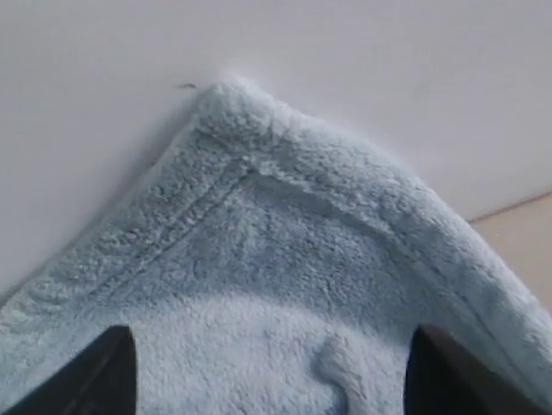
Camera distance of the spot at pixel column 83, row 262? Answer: 0.202 metres.
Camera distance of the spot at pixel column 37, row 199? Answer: 0.180 metres.
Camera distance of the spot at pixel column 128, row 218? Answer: 0.190 metres.
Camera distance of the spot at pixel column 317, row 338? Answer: 0.215 metres.
